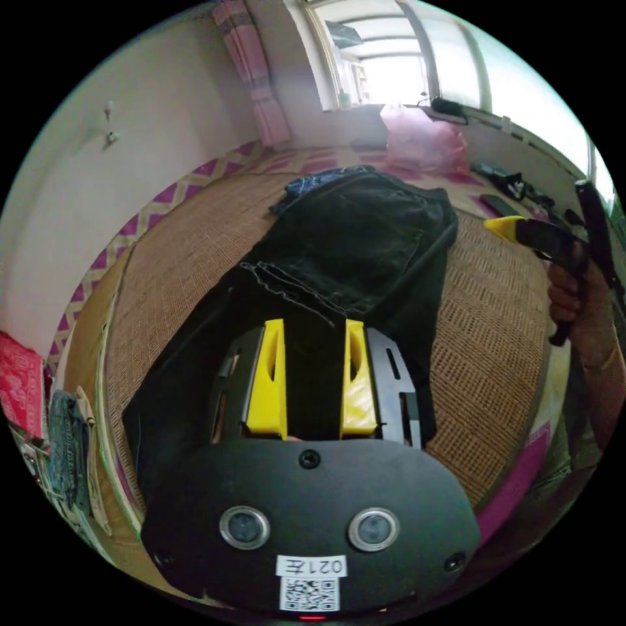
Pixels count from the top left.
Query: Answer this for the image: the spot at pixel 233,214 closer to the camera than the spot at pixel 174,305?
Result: no
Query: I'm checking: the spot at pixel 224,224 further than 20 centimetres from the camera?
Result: yes
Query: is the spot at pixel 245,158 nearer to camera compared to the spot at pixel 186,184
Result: no
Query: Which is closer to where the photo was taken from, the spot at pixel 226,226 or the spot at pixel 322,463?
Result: the spot at pixel 322,463
